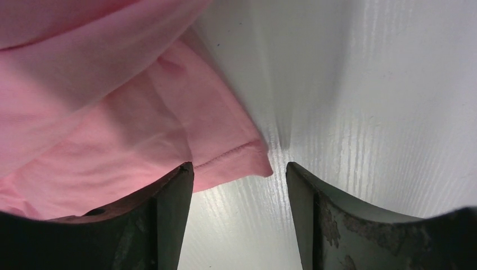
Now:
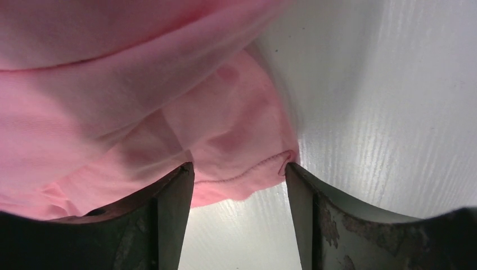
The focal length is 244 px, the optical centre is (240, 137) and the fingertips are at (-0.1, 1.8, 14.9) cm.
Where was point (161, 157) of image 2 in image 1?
[117, 151]
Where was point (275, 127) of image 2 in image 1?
[233, 121]
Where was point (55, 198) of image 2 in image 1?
[11, 199]
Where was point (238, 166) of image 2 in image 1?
[201, 155]
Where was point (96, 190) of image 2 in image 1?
[50, 186]
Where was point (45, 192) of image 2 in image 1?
[0, 193]
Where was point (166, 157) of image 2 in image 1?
[122, 150]
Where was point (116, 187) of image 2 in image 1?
[72, 182]
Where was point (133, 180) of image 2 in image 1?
[89, 174]
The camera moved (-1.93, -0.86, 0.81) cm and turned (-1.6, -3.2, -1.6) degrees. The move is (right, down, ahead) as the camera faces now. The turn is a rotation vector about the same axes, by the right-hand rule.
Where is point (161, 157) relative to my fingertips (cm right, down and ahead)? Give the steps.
Match in image 1: (117, 151)
Lens distortion: small
Without the rotation = (117, 151) rotated by (1.6, 3.2, 1.6) degrees = (134, 141)
Disparity in x = 134 - 161 = -27 px
Pixels from centre = 134 - 240 = -106 px
Depth = (focal length * move right - pixels from centre * move ahead) / disparity = (244 * (-1.93) - (-106) * 0.81) / (-27) = (-470.92 - (-85.86)) / (-27) = -385.06 / (-27) = 14.3 cm
Right of the camera = (x - centre x) * depth / focal length = (161 - 240) * 14.3 / 244 = -4.6 cm
Down from the camera = (y - centre y) * depth / focal length = (157 - 137) * 14.3 / 244 = 1.2 cm
Offset = (right, down, depth) - fingertips = (-4.6, 1.2, 14.3) - (-0.1, 1.8, 14.9) = (-4.5, -0.6, -0.6) cm
Would the fingertips close on that exact spot? maybe
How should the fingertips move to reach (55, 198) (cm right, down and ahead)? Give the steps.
Match in image 1: (11, 199)
Lens distortion: small
Without the rotation = (11, 199) rotated by (1.6, 3.2, 1.6) degrees = (35, 183)
Disparity in x = 35 - 55 = -20 px
Pixels from centre = 35 - 240 = -205 px
Depth = (focal length * move right - pixels from centre * move ahead) / disparity = (244 * (-1.93) - (-205) * 0.81) / (-20) = (-470.92 - (-166.05)) / (-20) = -304.87 / (-20) = 15.2 cm
Right of the camera ≈ -11.7 cm
Down from the camera ≈ 3.9 cm
Offset = (right, down, depth) - fingertips = (-11.7, 3.9, 15.2) - (-0.1, 1.8, 14.9) = (-11.6, 2.1, 0.3) cm
Would the fingertips close on that exact spot? no
